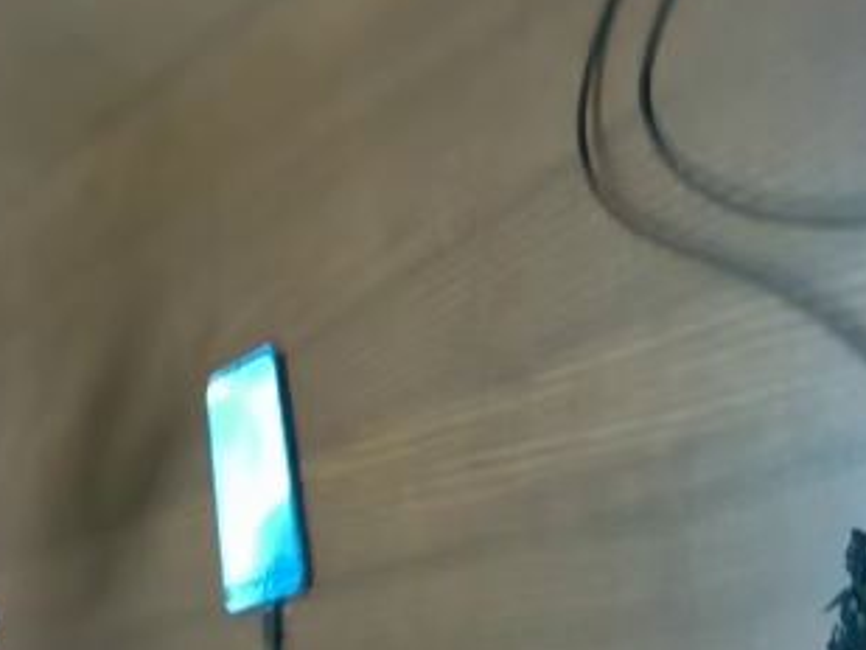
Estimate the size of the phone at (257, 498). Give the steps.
Physical size ~ 16.3 cm
Edges: (242, 359), (269, 604)
Size in pixels = sqrt((269 - 242)**2 + (604 - 359)**2) = 246 px
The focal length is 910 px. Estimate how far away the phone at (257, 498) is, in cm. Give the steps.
Distance from the camera = focal length * physical size / size in pixels = 910 * 16.3 / 246 = 60.3 cm
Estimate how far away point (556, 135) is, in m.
0.510
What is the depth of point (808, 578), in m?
0.375
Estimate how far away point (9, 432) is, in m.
0.846
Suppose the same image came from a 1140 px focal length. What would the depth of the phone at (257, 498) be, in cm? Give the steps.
Distance from the camera = focal length * physical size / size in pixels = 1140 * 16.3 / 246 = 75.5 cm
